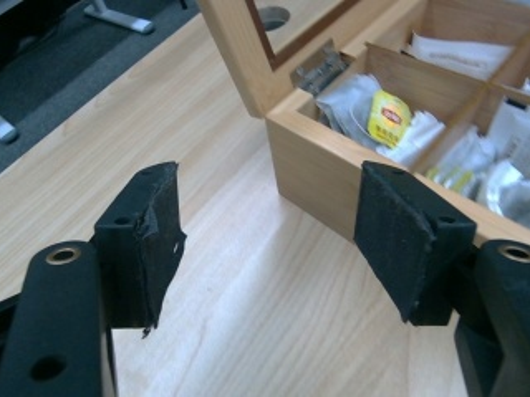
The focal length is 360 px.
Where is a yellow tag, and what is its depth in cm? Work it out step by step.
Pixel: (390, 113)
Opposite edges: (372, 111), (406, 128)
Apparent span = √((406 − 372)² + (128 − 111)²) = 38 px
Actual span ≈ 2.3 cm
Depth = focal length × actual span / apparent span = 360 × 2.3 / 38 = 21.8 cm
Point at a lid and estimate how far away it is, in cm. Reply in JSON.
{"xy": [260, 62], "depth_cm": 18.7}
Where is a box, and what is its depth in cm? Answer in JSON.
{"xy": [355, 32], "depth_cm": 22.1}
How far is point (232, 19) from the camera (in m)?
0.169
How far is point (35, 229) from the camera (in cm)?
27.7
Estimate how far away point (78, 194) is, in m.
0.291
